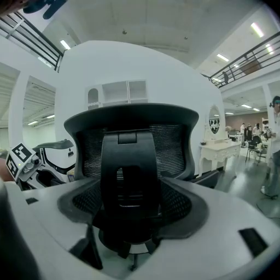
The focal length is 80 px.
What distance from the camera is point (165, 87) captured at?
4.168ft

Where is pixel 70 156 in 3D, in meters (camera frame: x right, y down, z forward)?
(-1.112, 0.279, 1.049)

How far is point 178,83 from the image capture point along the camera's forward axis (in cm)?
129.9

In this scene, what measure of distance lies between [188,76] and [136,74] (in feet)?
3.57

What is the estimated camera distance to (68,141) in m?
1.09

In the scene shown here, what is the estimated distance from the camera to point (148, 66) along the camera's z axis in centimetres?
119.7

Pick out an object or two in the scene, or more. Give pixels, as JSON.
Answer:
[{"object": "chair", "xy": [131, 147]}]

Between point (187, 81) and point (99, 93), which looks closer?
point (99, 93)

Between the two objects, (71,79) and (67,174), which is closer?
(67,174)

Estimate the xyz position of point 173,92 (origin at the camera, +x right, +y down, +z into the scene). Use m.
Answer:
(0.609, -0.837, 1.297)

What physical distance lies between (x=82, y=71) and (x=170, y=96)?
6.008 ft

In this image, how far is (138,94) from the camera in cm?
125.7

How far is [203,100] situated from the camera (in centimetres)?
143.1

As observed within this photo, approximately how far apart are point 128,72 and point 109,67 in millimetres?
403

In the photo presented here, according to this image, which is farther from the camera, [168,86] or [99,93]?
[168,86]

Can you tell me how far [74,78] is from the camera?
3.778 ft

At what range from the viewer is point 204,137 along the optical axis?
1559 mm

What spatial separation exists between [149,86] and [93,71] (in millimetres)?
1121
